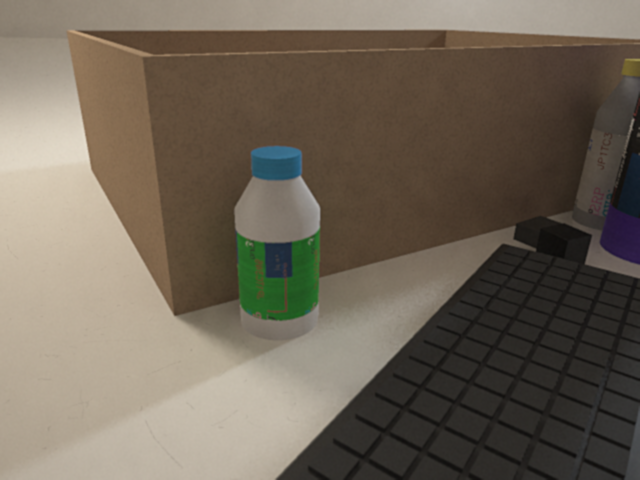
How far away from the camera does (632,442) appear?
23.3 cm

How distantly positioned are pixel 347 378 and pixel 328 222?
0.438 ft

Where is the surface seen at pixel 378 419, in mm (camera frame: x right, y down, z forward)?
(28, 86, 240)

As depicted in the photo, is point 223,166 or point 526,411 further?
point 223,166

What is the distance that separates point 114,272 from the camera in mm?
405

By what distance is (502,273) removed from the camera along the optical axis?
14.90 inches

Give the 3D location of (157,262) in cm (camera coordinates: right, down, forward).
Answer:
(-11.8, 1.6, 36.5)

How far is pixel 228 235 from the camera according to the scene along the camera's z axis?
0.347m

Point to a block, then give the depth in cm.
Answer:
[564, 242], 41.0 cm

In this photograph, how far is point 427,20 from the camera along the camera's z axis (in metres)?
3.400

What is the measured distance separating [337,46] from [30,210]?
48.7cm

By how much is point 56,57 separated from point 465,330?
2.384 m

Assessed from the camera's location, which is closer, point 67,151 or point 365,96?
point 365,96

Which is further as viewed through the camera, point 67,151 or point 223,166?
point 67,151

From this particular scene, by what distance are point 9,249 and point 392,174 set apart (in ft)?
1.111

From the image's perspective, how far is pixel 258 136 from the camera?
331mm

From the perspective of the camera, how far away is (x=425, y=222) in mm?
441

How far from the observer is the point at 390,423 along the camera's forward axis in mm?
240
